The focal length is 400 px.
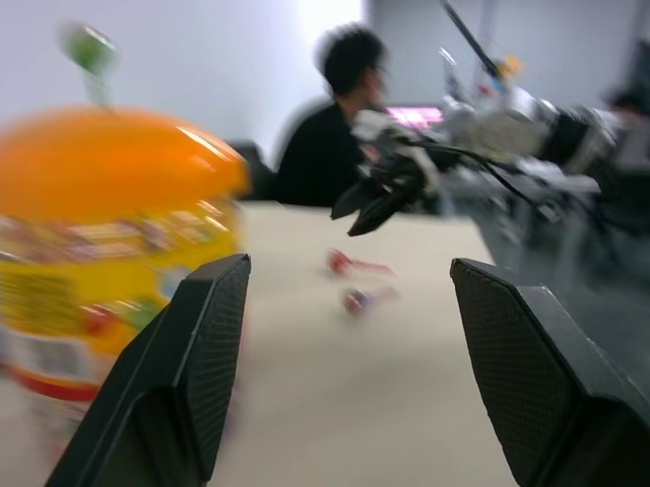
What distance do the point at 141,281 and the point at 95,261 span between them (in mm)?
23

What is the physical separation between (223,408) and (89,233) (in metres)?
0.153

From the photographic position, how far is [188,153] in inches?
8.03

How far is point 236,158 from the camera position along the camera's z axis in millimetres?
224

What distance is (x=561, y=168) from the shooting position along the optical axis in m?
0.403

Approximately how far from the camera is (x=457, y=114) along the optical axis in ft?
1.335

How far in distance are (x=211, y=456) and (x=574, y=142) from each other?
426 millimetres

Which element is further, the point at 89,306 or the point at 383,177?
the point at 383,177

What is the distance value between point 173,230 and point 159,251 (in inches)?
0.47

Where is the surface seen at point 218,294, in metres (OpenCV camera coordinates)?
(-0.020, 0.009, 0.075)

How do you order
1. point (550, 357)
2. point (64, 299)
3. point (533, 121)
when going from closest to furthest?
point (550, 357) → point (64, 299) → point (533, 121)

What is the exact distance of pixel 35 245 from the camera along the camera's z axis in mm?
193

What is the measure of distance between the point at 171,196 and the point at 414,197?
26.7 centimetres

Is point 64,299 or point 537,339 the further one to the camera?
point 64,299

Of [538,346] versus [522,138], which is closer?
[538,346]

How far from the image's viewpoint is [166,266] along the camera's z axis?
0.201 metres

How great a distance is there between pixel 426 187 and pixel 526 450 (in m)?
0.353

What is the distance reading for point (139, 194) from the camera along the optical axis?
190 mm

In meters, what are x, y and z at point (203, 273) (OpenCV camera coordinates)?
(-0.025, 0.006, 0.082)

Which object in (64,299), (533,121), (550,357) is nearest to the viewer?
(550,357)

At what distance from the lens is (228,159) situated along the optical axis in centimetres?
21.6

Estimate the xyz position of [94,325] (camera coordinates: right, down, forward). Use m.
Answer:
(-0.118, 0.041, 0.204)

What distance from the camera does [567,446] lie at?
0.061m
